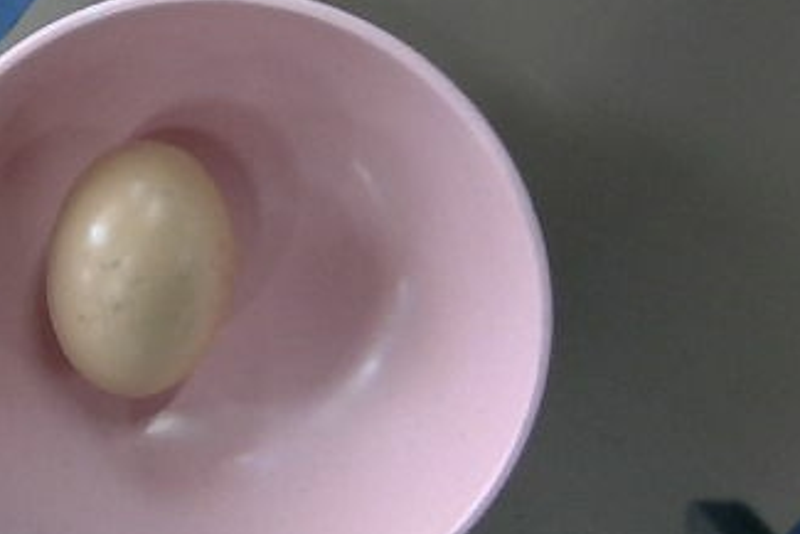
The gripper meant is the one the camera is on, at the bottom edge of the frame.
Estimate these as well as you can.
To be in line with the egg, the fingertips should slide 34 mm left.
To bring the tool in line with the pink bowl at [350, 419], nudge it right.
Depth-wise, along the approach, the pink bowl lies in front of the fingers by 105 mm.
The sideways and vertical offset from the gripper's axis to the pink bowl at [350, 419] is 13 mm right and 24 mm down.
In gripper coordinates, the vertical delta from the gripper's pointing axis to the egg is 23 mm up.
